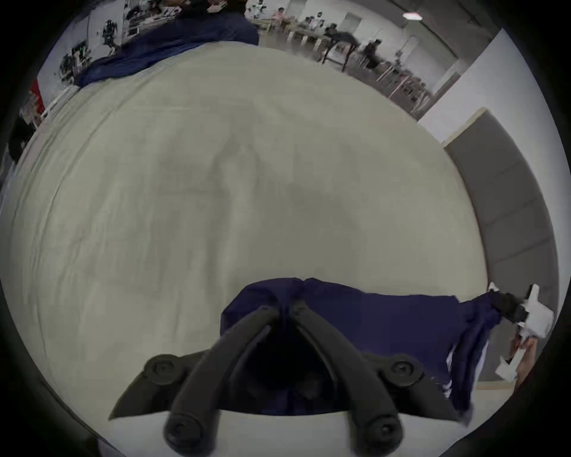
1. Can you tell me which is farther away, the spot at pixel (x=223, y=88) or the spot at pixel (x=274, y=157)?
the spot at pixel (x=223, y=88)
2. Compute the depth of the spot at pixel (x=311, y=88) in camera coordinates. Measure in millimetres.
approximately 253mm
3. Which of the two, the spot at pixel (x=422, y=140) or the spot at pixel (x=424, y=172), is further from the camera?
the spot at pixel (x=422, y=140)
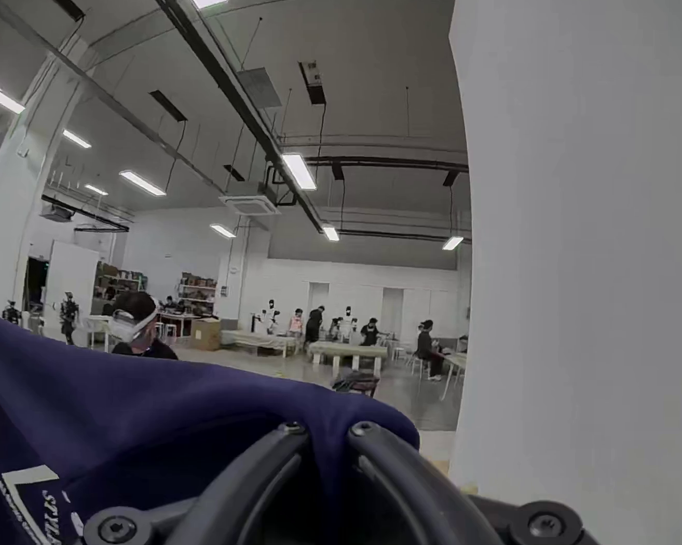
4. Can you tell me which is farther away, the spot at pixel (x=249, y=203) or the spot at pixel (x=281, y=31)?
the spot at pixel (x=249, y=203)
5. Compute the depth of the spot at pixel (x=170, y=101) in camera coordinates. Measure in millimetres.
approximately 4953mm
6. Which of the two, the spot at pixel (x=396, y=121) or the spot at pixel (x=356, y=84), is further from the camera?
the spot at pixel (x=396, y=121)
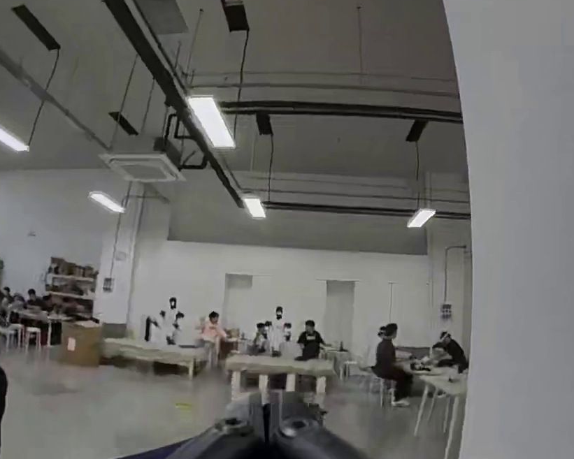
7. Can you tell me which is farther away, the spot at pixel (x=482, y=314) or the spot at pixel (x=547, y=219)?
the spot at pixel (x=482, y=314)
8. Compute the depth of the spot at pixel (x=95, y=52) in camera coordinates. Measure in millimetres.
approximately 5724mm
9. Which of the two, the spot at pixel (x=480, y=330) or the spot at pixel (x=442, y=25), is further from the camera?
the spot at pixel (x=442, y=25)
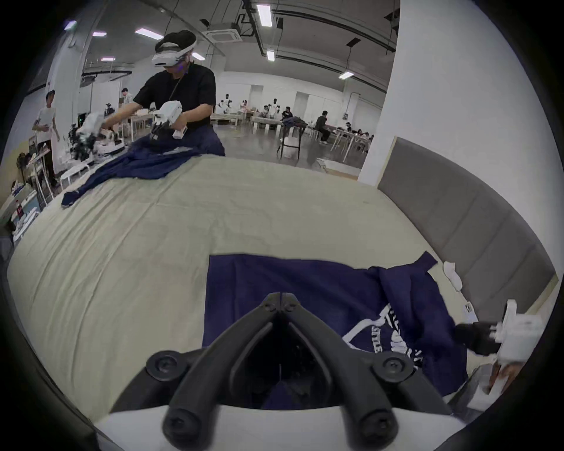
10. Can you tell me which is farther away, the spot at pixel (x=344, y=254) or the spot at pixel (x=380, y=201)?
the spot at pixel (x=380, y=201)
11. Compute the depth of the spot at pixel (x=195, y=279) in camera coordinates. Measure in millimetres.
approximately 270mm
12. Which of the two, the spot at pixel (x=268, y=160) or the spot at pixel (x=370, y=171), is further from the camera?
the spot at pixel (x=268, y=160)
